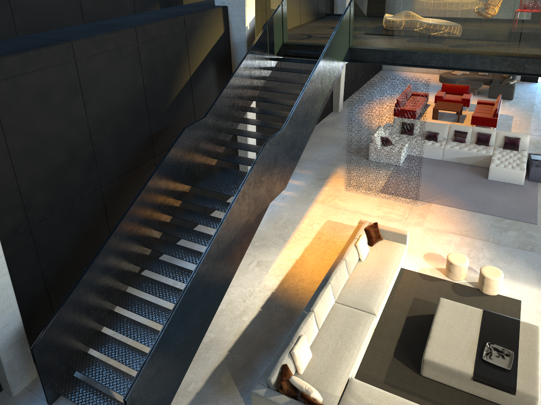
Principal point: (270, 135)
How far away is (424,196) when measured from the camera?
38.9ft

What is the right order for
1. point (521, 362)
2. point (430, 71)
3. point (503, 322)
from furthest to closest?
point (430, 71) → point (503, 322) → point (521, 362)

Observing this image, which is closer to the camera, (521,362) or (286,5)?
(521,362)

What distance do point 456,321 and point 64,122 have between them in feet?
23.0

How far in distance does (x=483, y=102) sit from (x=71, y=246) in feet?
48.5

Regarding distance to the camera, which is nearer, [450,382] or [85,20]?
[450,382]

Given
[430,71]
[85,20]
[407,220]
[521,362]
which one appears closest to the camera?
[521,362]

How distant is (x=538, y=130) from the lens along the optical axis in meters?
15.6

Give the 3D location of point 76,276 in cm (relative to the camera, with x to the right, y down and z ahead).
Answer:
(-334, 244, 798)

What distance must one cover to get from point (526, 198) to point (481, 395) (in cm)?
641

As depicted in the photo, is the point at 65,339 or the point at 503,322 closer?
the point at 65,339

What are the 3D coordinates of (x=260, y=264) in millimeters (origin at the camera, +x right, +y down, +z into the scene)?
(-203, 2689, 9606)

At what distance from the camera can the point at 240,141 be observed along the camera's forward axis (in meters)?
12.0

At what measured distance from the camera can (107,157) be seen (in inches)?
323

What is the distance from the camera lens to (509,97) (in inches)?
730

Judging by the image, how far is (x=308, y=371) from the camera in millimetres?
6695

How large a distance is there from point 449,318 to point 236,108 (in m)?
5.72

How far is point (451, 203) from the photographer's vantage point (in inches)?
453

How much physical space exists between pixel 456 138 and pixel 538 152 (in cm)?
260

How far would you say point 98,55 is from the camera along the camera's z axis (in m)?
7.70

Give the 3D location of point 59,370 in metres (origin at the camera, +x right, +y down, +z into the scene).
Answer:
(-3.11, 3.48, 6.83)

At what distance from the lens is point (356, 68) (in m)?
20.0

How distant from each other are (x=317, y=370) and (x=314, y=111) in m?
4.84
